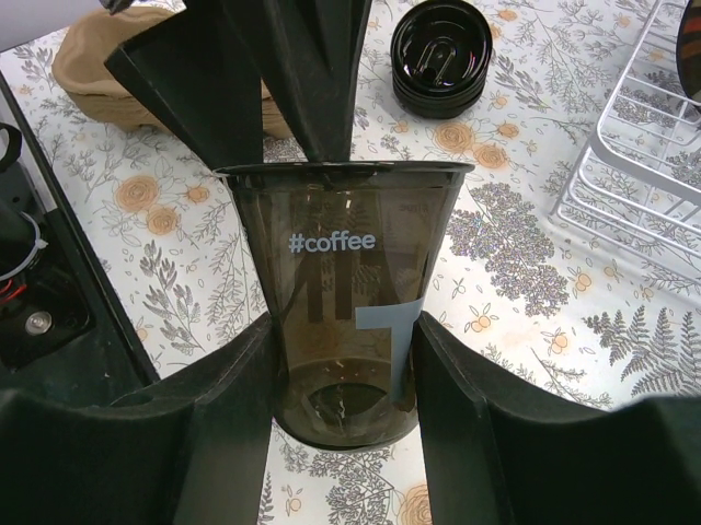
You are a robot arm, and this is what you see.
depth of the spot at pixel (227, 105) approximately 18.8 centimetres
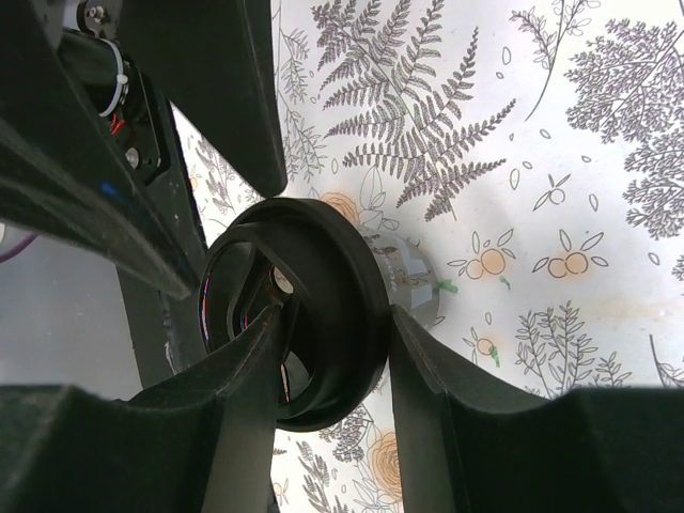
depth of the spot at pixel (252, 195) approximately 29.6 centimetres
